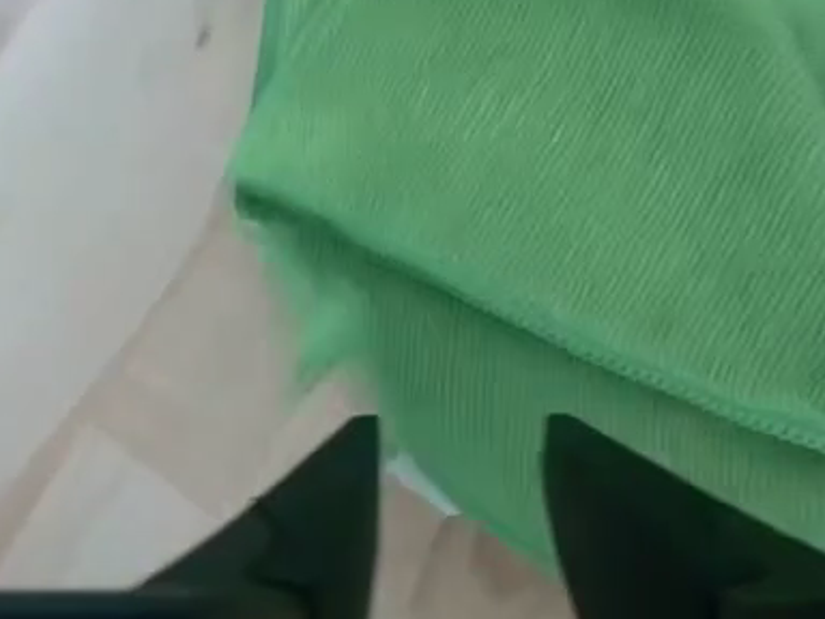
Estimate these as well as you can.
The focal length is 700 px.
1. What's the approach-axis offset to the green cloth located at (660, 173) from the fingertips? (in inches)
About 3.0 in.
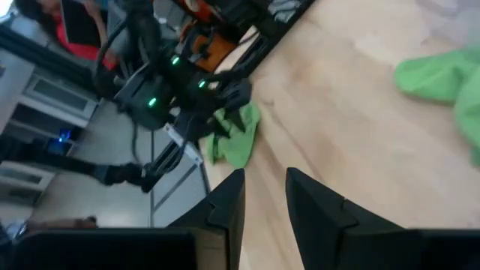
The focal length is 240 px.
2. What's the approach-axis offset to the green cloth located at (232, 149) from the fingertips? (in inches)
About 15.3 in.
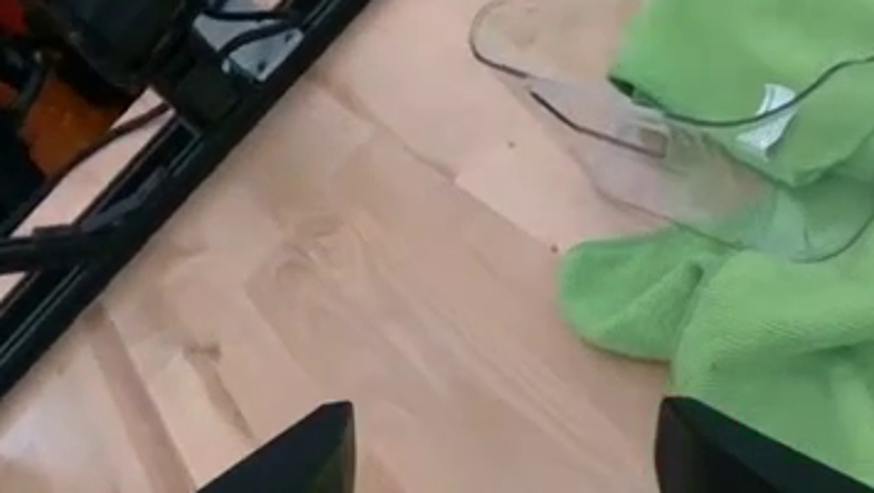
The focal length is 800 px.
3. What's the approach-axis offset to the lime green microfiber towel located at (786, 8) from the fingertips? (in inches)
About 11.3 in.
